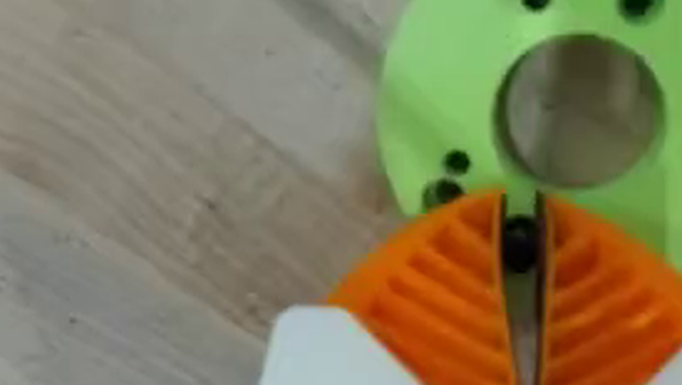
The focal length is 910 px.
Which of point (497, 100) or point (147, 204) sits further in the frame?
point (147, 204)

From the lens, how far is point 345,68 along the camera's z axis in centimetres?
22.5

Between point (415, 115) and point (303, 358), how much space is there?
70mm

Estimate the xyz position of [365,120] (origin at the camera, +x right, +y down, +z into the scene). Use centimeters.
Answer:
(0.7, -1.8, 22.6)

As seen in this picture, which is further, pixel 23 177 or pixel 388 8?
pixel 23 177

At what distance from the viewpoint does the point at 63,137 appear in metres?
0.24

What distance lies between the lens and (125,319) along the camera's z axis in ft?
0.82

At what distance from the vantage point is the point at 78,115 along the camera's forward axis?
241 millimetres

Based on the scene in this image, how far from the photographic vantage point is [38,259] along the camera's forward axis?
0.25 metres

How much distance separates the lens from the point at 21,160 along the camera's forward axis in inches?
9.70

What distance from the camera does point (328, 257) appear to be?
23.4 cm

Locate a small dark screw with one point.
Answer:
[519,242]

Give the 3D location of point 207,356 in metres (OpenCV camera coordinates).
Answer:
(-0.034, 0.043, 0.246)

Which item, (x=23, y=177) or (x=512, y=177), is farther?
(x=23, y=177)

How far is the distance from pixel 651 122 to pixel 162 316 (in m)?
0.13

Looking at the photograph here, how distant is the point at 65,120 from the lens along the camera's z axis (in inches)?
9.53

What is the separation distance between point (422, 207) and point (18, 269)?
0.11 m

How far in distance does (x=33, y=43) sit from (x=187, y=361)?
0.287 feet
